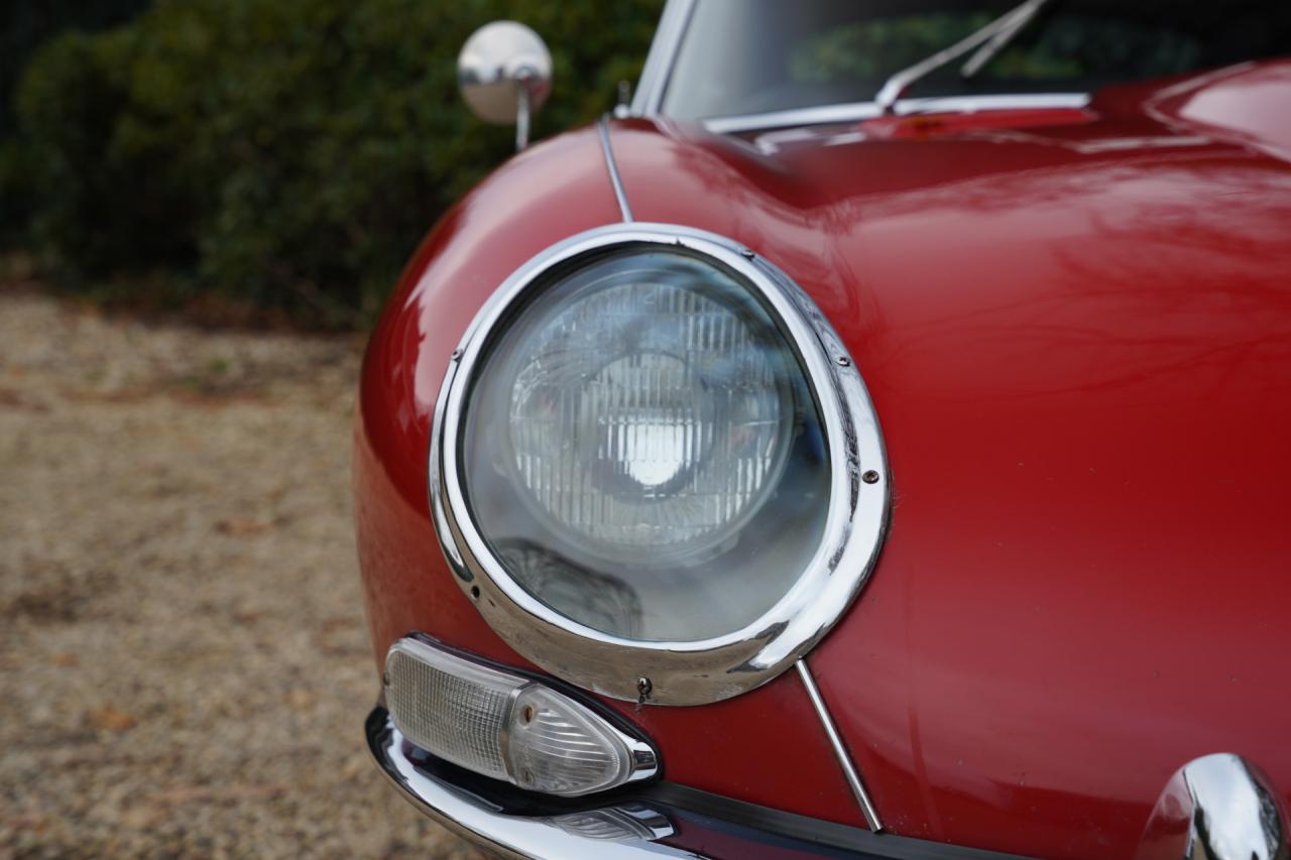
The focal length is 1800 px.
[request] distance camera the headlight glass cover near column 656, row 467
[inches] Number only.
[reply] 43.8
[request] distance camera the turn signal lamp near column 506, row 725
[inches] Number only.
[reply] 43.7
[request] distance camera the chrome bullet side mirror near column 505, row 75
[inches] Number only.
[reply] 72.3
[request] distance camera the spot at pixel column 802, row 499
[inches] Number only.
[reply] 42.9
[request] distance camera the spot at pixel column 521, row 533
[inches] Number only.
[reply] 43.8
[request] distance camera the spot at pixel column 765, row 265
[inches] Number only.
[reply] 44.9
